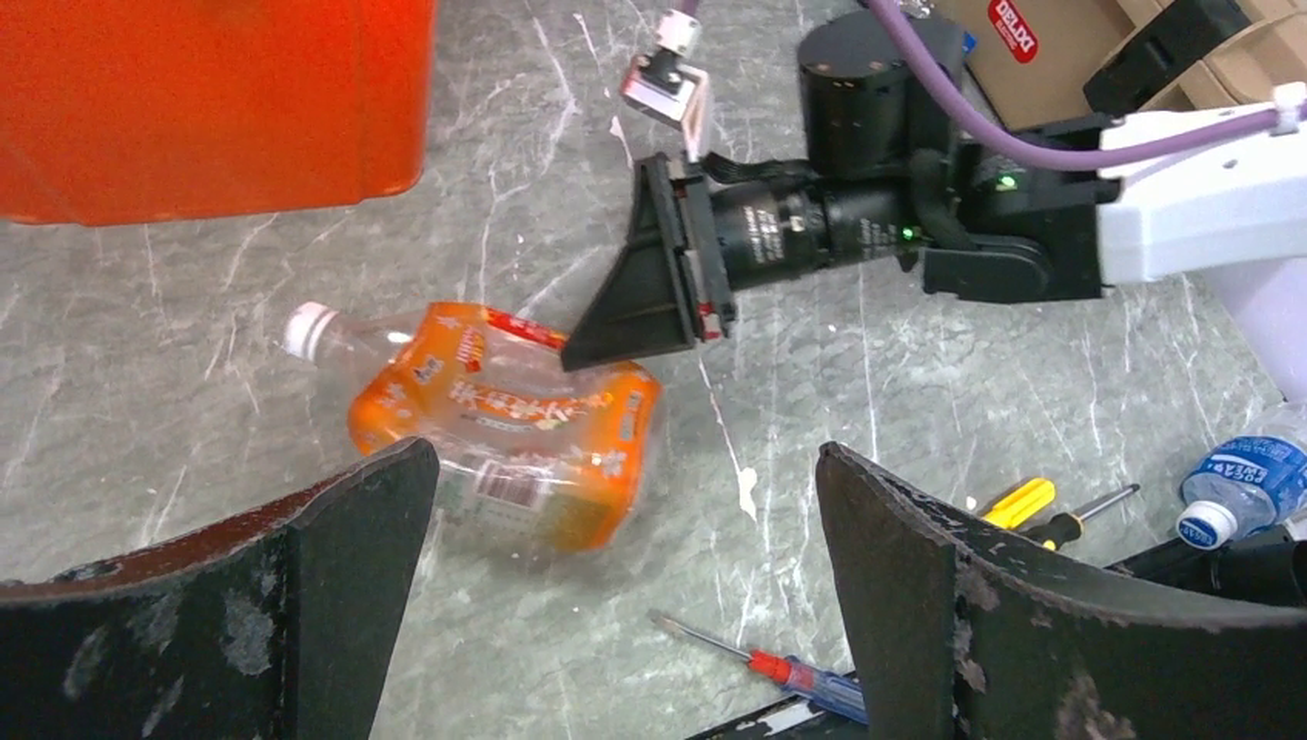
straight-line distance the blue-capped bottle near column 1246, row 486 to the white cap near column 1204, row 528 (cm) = 4.8
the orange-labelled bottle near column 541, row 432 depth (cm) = 33.3
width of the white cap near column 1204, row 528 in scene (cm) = 3.7
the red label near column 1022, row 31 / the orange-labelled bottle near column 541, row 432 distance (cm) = 62.1
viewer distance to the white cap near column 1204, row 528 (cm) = 49.2
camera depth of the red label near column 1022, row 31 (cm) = 63.2
